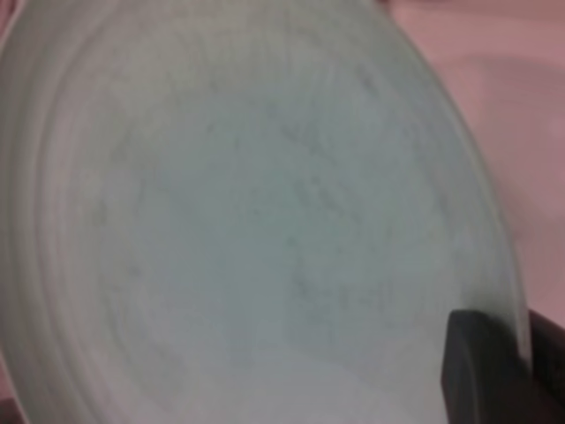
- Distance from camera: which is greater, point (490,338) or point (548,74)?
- point (548,74)
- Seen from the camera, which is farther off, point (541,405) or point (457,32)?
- point (457,32)
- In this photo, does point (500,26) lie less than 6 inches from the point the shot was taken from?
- no
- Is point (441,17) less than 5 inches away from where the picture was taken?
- no
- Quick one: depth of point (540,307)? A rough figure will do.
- 10 inches
